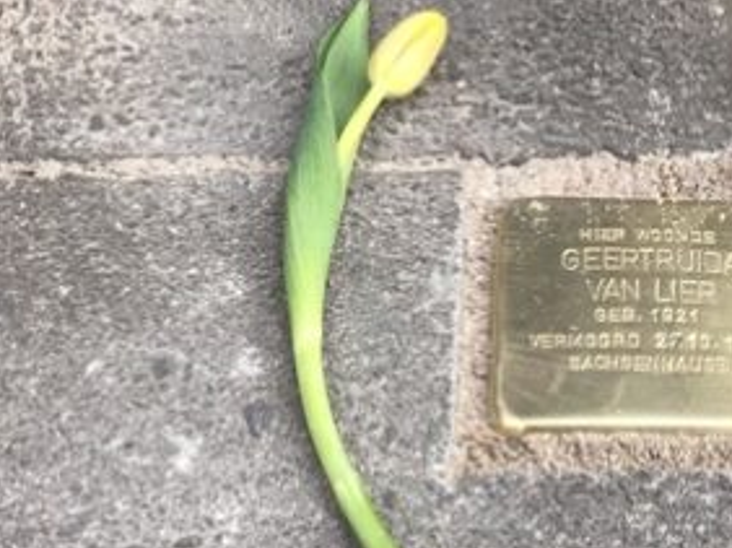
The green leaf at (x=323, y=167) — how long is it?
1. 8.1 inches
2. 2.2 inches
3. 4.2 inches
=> 3. 4.2 inches
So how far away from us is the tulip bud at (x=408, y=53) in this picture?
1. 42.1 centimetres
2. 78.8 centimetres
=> 2. 78.8 centimetres
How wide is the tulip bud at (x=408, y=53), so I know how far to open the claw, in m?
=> 0.019 metres
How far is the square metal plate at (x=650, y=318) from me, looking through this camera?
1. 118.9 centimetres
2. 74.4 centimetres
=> 2. 74.4 centimetres
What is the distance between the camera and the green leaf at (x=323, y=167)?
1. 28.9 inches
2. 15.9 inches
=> 1. 28.9 inches
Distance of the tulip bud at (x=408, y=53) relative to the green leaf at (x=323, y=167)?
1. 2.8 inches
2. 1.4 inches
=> 1. 2.8 inches
